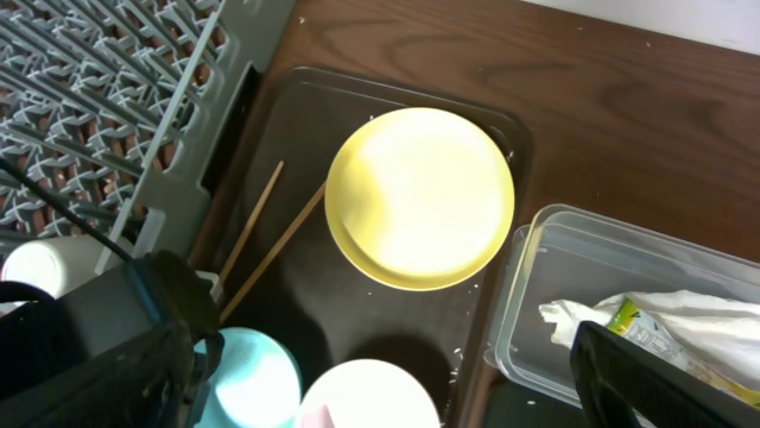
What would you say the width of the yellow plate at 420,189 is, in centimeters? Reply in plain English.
The span of the yellow plate at 420,189 from edge to edge is 18.5 centimeters.
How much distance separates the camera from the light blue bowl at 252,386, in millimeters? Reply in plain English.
Looking through the camera, the light blue bowl at 252,386 is about 363 millimeters away.
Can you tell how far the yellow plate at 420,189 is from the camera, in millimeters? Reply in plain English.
The yellow plate at 420,189 lies at roughly 399 millimeters from the camera.
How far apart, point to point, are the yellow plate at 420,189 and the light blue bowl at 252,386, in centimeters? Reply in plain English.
The distance separating the yellow plate at 420,189 and the light blue bowl at 252,386 is roughly 25.2 centimeters.
